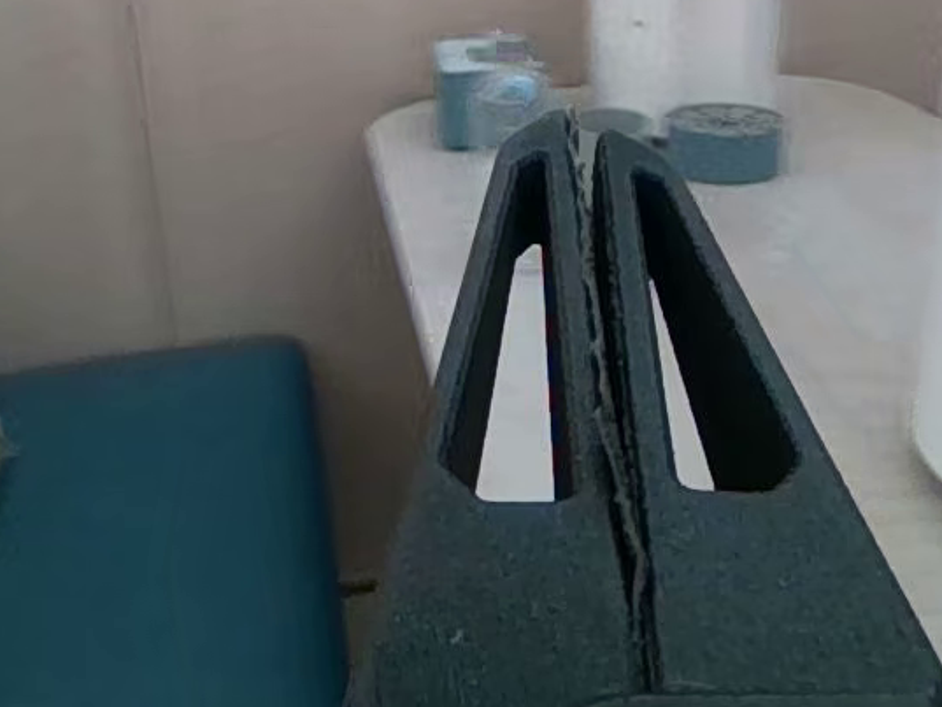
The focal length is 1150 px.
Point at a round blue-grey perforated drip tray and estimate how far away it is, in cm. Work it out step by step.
Position in the image: (721, 137)
Edge pixels: (667, 143), (781, 143)
Apparent size = 781 - 667 = 114 px
Physical size ≈ 11.1 cm
Distance = focal length * physical size / apparent size = 1150 * 11.1 / 114 = 112.0 cm
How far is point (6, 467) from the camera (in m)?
1.22
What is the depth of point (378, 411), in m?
1.62
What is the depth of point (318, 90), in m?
1.44
